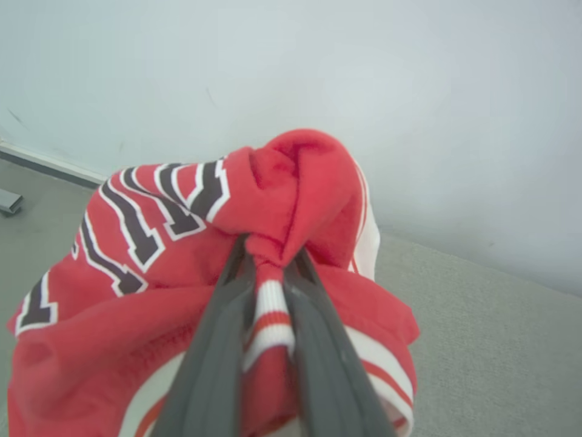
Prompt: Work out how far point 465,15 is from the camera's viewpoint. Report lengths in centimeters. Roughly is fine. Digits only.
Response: 33

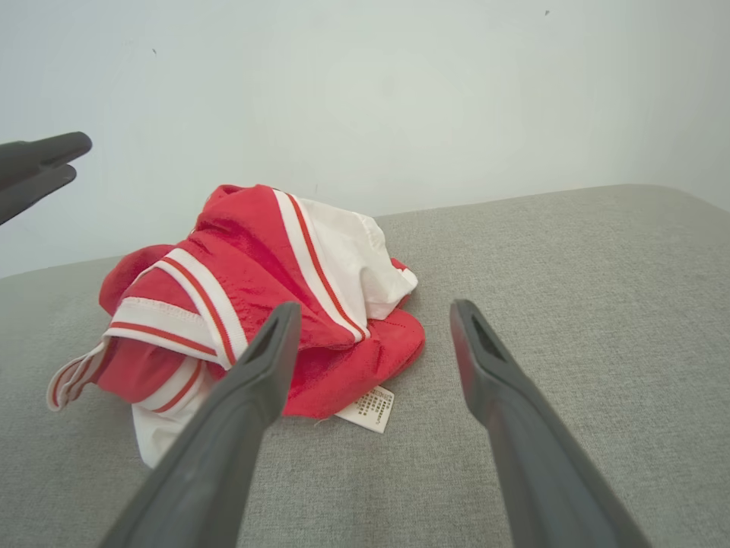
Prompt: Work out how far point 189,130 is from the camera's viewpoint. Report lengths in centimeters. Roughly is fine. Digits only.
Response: 64

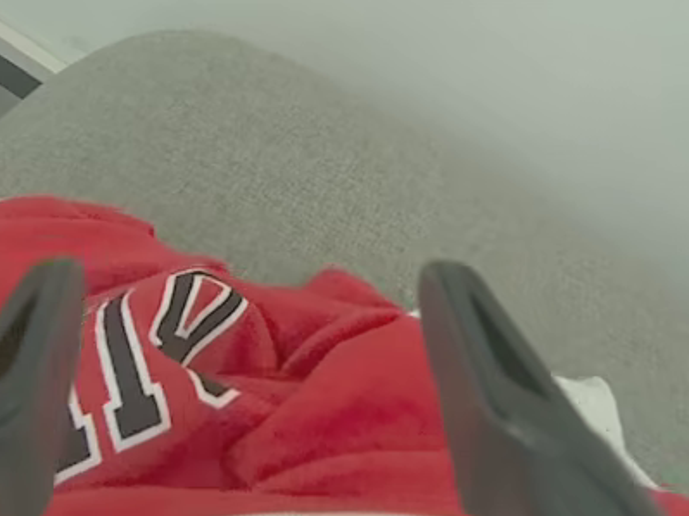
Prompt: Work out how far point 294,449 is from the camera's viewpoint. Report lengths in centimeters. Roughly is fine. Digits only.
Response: 17

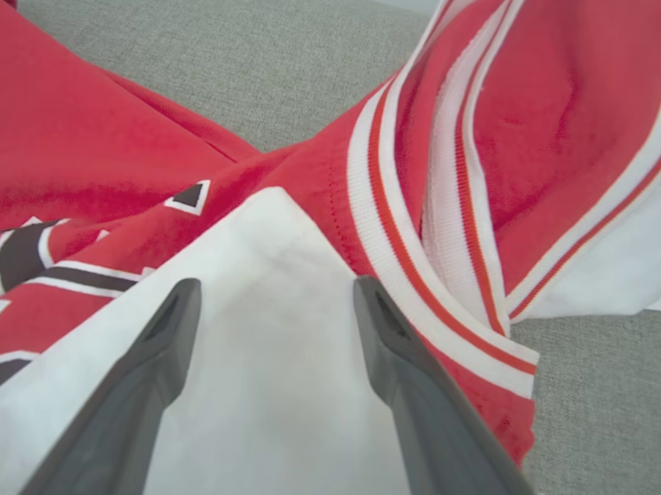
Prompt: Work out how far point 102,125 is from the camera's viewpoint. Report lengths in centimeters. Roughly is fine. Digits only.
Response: 15

